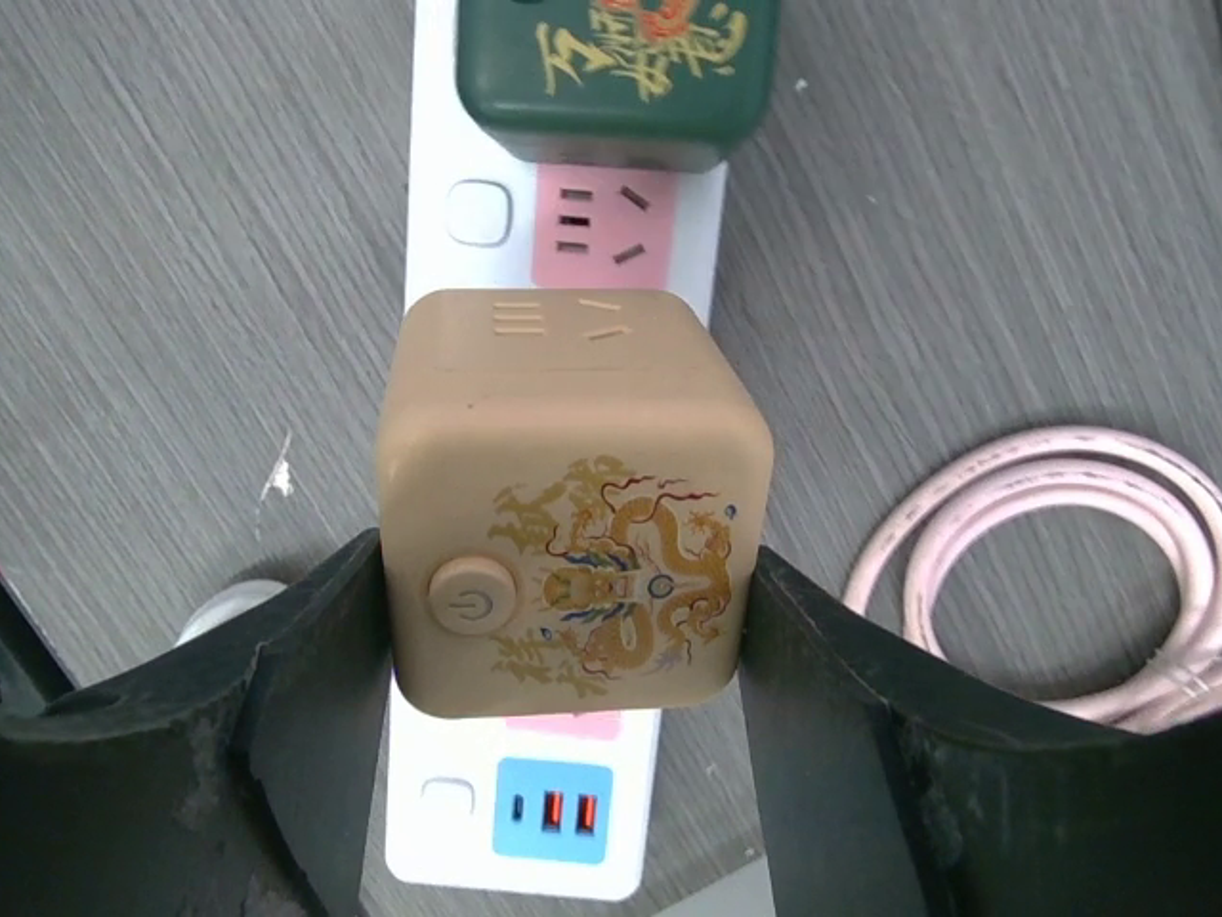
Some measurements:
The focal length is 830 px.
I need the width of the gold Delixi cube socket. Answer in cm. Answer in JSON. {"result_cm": 5.3}
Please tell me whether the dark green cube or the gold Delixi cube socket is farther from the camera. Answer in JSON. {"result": "dark green cube"}
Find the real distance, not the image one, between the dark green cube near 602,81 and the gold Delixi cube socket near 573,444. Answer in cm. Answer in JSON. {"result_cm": 7.2}
